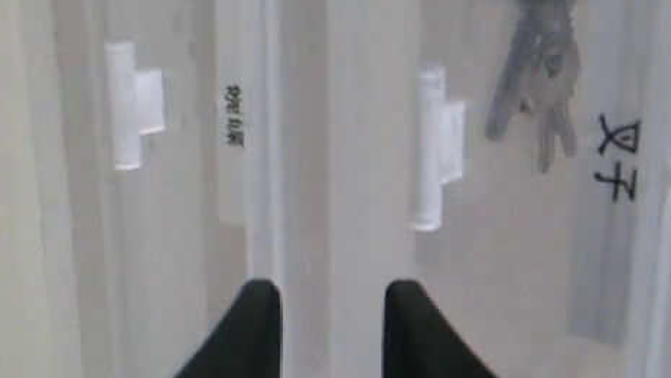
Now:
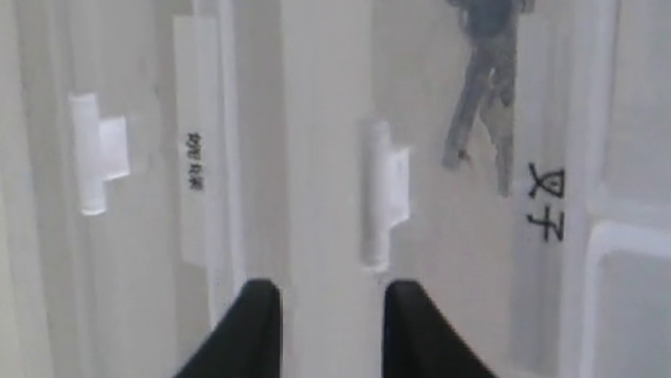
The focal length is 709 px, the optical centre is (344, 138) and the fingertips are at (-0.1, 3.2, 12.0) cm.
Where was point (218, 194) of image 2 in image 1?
[258, 151]
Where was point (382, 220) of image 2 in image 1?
[433, 177]
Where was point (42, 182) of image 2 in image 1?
[75, 134]
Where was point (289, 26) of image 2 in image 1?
out of view
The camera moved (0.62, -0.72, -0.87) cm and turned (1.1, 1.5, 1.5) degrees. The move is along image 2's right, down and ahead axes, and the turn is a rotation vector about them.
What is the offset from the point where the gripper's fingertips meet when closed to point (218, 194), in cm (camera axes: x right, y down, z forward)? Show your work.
Same point in image 1: (258, 151)
Lens distortion: small
Corrected for the turn = (258, 151) rotated by (-1.1, -1.5, -1.5) degrees = (240, 167)
Shift in y = 167 - 194 = -27 px
Pixels from centre = 167 - 138 = 29 px
Depth = (focal length * move down - pixels from centre * move ahead) / shift = (709 * (-0.72) - 29 * (-0.87)) / (-27) = (-510.48 - (-25.23)) / (-27) = -485.25 / (-27) = 18.0 cm
Right of the camera = (x - centre x) * depth / focal length = (218 - 344) * 18.0 / 709 = -3.2 cm
Down from the camera = (y - centre y) * depth / focal length = (194 - 138) * 18.0 / 709 = 1.4 cm
From the fingertips = (right, down, depth) - fingertips = (-3.2, 1.4, 18.0) - (-0.1, 3.2, 12.0) = (-3.1, -1.8, 6.0) cm
Between the fingers? no
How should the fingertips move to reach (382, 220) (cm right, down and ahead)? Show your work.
Same point in image 1: (433, 177)
Lens distortion: small
Corrected for the turn = (433, 177) rotated by (-1.1, -1.5, -1.5) degrees = (415, 188)
Shift in x = 415 - 382 = 33 px
Pixels from centre = 415 - 344 = 71 px
Depth = (focal length * move right - pixels from centre * move ahead) / shift = (709 * 0.62 - 71 * (-0.87)) / 33 = (439.58 - (-61.77)) / 33 = 501.35 / 33 = 15.2 cm
Right of the camera = (x - centre x) * depth / focal length = (382 - 344) * 15.2 / 709 = 0.8 cm
Down from the camera = (y - centre y) * depth / focal length = (220 - 138) * 15.2 / 709 = 1.8 cm
From the fingertips = (right, down, depth) - fingertips = (0.8, 1.8, 15.2) - (-0.1, 3.2, 12.0) = (0.9, -1.4, 3.2) cm
Between the fingers? no
